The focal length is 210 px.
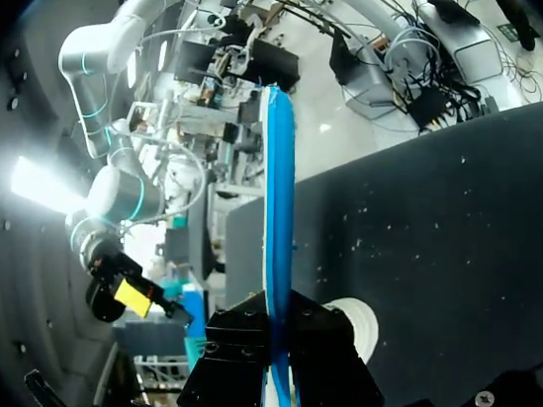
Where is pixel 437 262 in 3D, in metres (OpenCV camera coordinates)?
(0.145, 0.049, 0.135)

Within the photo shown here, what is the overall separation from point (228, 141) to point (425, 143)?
92.62 inches

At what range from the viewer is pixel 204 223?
1.237 m

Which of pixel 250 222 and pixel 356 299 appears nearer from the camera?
pixel 356 299

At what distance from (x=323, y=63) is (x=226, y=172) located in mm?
2172

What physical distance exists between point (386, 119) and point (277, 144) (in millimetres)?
1057

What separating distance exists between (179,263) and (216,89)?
6.334 feet

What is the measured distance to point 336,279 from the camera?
0.799 feet

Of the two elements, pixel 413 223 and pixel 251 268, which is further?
pixel 251 268

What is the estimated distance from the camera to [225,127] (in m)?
2.273

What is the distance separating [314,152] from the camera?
4.987 ft

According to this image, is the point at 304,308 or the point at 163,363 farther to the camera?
the point at 163,363

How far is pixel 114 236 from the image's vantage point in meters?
0.290

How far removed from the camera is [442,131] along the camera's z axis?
140 mm

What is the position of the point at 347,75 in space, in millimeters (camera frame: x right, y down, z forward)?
(347, -608, 802)

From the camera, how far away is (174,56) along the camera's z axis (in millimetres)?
4066

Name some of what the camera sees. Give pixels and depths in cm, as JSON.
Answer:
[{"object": "insole", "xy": [277, 173], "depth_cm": 7.6}]

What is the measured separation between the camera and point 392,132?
2.763 feet
